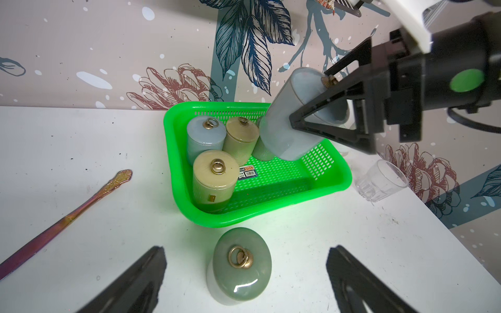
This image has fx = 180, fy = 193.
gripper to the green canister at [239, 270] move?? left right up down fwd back 10 mm to the left, 126 mm down, 67 mm forward
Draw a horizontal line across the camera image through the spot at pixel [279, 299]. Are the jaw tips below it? no
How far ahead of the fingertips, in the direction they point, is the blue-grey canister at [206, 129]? 268 mm
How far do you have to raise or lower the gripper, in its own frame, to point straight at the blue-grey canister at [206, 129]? 31 mm down
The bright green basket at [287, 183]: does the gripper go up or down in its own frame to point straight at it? down
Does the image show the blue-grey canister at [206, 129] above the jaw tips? yes
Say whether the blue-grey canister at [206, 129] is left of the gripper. yes
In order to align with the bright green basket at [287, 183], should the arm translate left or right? right
